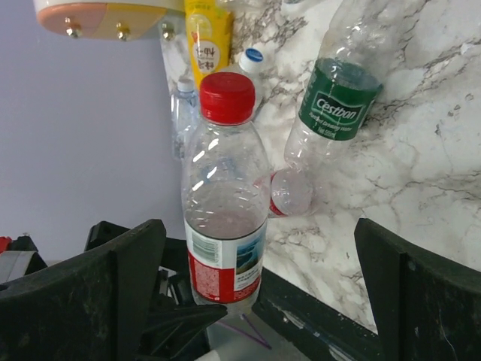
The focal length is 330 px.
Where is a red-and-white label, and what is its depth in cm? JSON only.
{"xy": [225, 261], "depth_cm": 24.0}
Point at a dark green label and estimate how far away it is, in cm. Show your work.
Pixel: (335, 104)
Endpoints: (307, 88), (363, 117)
Span in the image = √((363 − 307)² + (117 − 88)²) = 63 px
Actual span ≈ 6.1 cm
Depth = focal length × actual span ÷ span in the image = 330 × 6.1 ÷ 63 = 32.0 cm
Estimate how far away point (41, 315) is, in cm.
7.0
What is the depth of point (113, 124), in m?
0.811
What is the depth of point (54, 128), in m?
0.744
